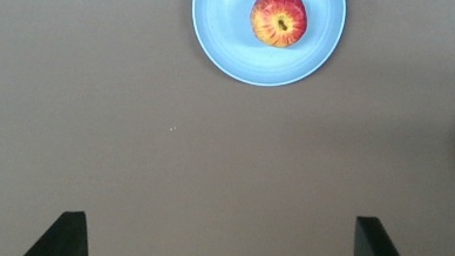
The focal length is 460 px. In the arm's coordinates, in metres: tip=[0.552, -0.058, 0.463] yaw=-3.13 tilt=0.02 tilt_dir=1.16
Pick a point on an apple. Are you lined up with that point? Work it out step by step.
Apple: at (279, 19)
Going straight down, the gripper lands at: (244, 83)
Error right in the picture ≈ 0.045 m
Error up in the picture ≈ 0.083 m
Picture right, in the arm's axes = (cos(yaw), sin(yaw)) = (cos(-3.13), sin(-3.13)) = (-1.000, -0.012)
Picture up, in the arm's axes = (-sin(yaw), cos(yaw)) = (0.012, -1.000)
Move = error right * picture right + error up * picture up = 0.045 * (-1.000, -0.012) + 0.083 * (0.012, -1.000) = (-0.044, -0.084) m
Target = tip + move = (0.552, -0.058) + (-0.044, -0.084) = (0.508, -0.142) m
Length of the move = sqrt((-0.044)^2 + (-0.084)^2) = 0.095 m
Lined up (within 0.02 m)? 0.095 >= 0.02, so no
